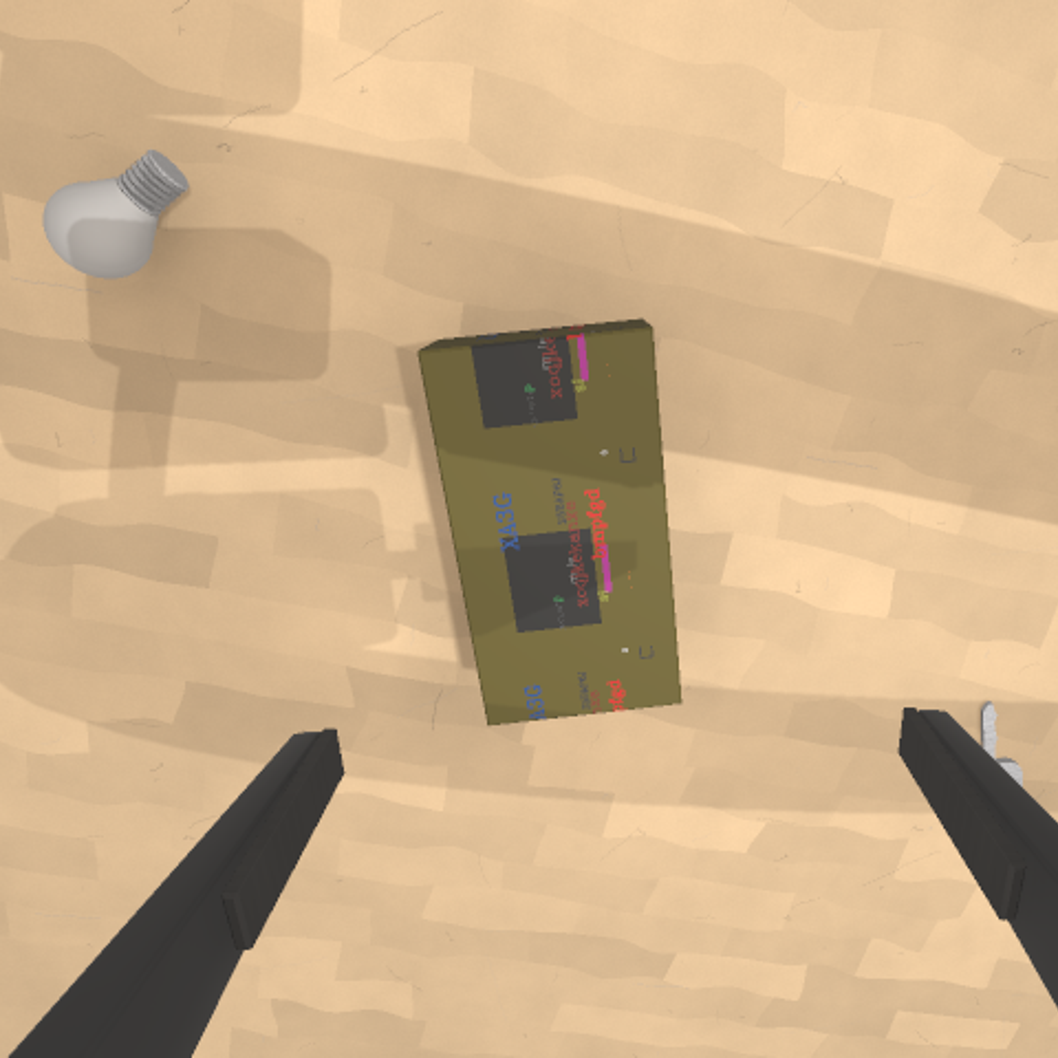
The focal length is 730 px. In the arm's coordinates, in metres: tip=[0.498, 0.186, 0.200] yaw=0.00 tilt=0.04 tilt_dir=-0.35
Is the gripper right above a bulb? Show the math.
Bulb: at (113, 217)
Where the gripper would land: (601, 526)
Gap right in the image ≈ -0.124 m
Gap up in the image ≈ 0.087 m
Image right, in the arm's axes = (cos(yaw), sin(yaw)) = (cos(0.00), sin(0.00)) = (1.000, 0.000)
Image up, in the arm's axes = (-sin(yaw), cos(yaw)) = (0.000, 1.000)
Move = gap right × image right + gap up × image up = -0.124 × (1.000, 0.000) + 0.087 × (0.000, 1.000) = (-0.124, 0.087) m
Target = tip + move = (0.498, 0.186) + (-0.124, 0.087) = (0.374, 0.273) m
Distance to move = √((-0.124)² + 0.087²) = 0.151 m
Lined up (within 0.02 m)? 0.151 ≥ 0.02, so no
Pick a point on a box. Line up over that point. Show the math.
Box: at (558, 516)
Where the gripper would land: (601, 526)
Gap right in the image ≈ -0.012 m
Gap up in the image ≈ 0.004 m
Image right, in the arm's axes = (cos(yaw), sin(yaw)) = (cos(0.00), sin(0.00)) = (1.000, 0.000)
Image up, in the arm's axes = (-sin(yaw), cos(yaw)) = (0.000, 1.000)
Move = gap right × image right + gap up × image up = -0.012 × (1.000, 0.000) + 0.004 × (0.000, 1.000) = (-0.012, 0.004) m
Target = tip + move = (0.498, 0.186) + (-0.012, 0.004) = (0.486, 0.190) m
Distance to move = √((-0.012)² + 0.004²) = 0.013 m
Lined up before the move (within 0.02 m)? 0.013 < 0.02, so yes
